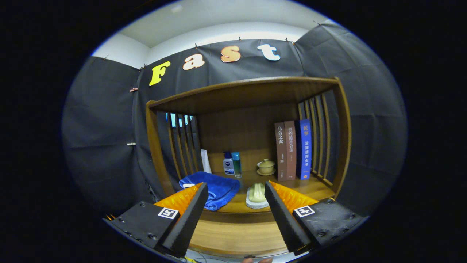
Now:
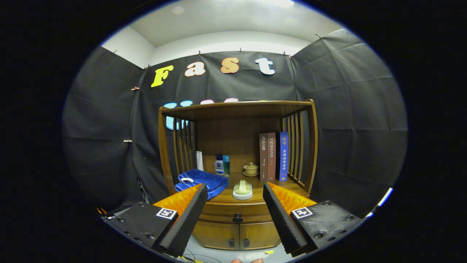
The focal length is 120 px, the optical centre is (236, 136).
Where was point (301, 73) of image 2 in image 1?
[309, 58]
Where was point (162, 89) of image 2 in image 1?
[161, 86]
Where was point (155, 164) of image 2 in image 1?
hidden
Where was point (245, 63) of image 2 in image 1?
[246, 50]
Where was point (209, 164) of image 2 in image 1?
[217, 163]
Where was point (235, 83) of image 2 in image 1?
[238, 71]
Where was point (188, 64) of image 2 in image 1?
[185, 58]
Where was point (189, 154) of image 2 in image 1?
[192, 154]
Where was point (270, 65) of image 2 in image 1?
[274, 51]
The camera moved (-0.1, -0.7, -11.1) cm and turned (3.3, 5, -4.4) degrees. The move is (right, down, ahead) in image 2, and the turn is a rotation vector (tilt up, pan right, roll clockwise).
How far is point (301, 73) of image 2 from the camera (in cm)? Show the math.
Same point in image 1: (309, 58)
Lens distortion: too large to triangulate
Depth ≈ 97.0 cm
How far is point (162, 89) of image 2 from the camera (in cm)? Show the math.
Same point in image 1: (161, 86)
Lens distortion: too large to triangulate
Depth ≈ 103.4 cm
